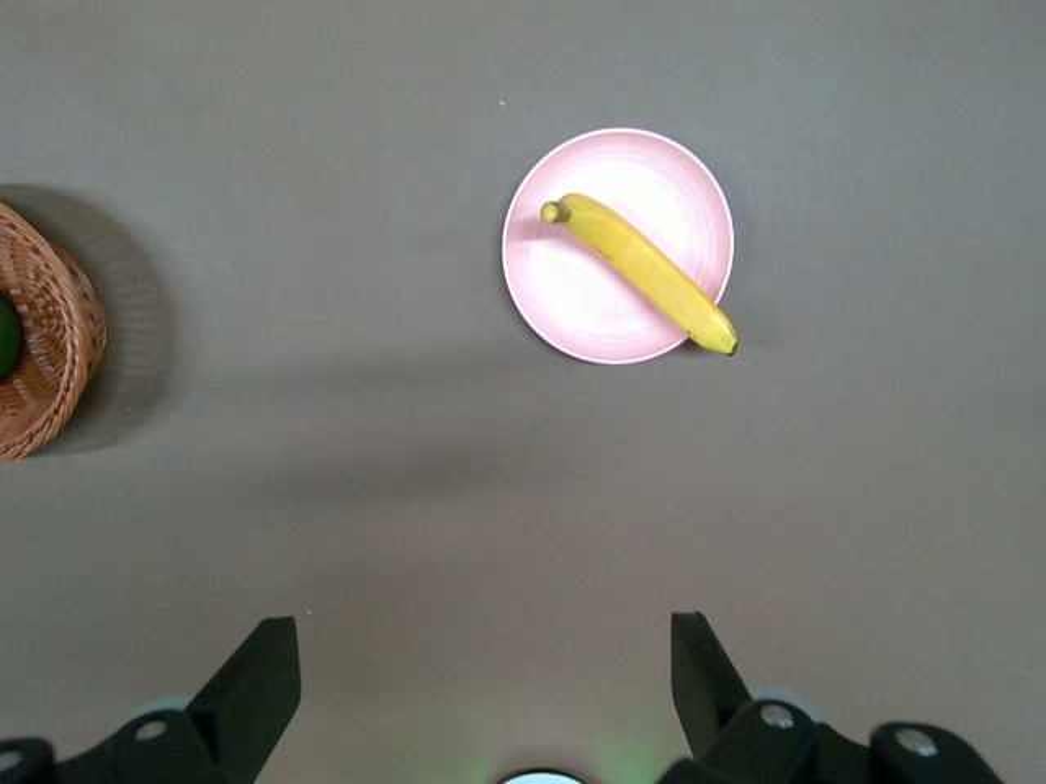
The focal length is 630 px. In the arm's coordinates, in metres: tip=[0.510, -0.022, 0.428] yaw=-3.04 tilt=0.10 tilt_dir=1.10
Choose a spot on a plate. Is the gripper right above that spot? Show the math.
Plate: at (564, 293)
Going straight down, the gripper lands at: (536, 365)
Error right in the image ≈ 0.027 m
Error up in the image ≈ 0.067 m
Image right, in the arm's axes = (cos(yaw), sin(yaw)) = (cos(-3.04), sin(-3.04)) = (-0.995, -0.101)
Image up, in the arm's axes = (-sin(yaw), cos(yaw)) = (0.101, -0.995)
Move = error right * image right + error up * image up = 0.027 * (-0.995, -0.101) + 0.067 * (0.101, -0.995) = (-0.020, -0.069) m
Target = tip + move = (0.510, -0.022) + (-0.020, -0.069) = (0.490, -0.091) m
Length of the move = sqrt((-0.020)^2 + (-0.069)^2) = 0.072 m
Lined up (within 0.02 m)? 0.072 >= 0.02, so no
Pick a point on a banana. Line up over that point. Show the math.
Banana: at (639, 271)
Going straight down, the gripper lands at: (536, 365)
Error right in the image ≈ 0.088 m
Error up in the image ≈ 0.085 m
Image right, in the arm's axes = (cos(yaw), sin(yaw)) = (cos(-3.04), sin(-3.04)) = (-0.995, -0.101)
Image up, in the arm's axes = (-sin(yaw), cos(yaw)) = (0.101, -0.995)
Move = error right * image right + error up * image up = 0.088 * (-0.995, -0.101) + 0.085 * (0.101, -0.995) = (-0.079, -0.093) m
Target = tip + move = (0.510, -0.022) + (-0.079, -0.093) = (0.431, -0.115) m
Length of the move = sqrt((-0.079)^2 + (-0.093)^2) = 0.122 m
Already lined up (within 0.02 m)? 0.122 >= 0.02, so no
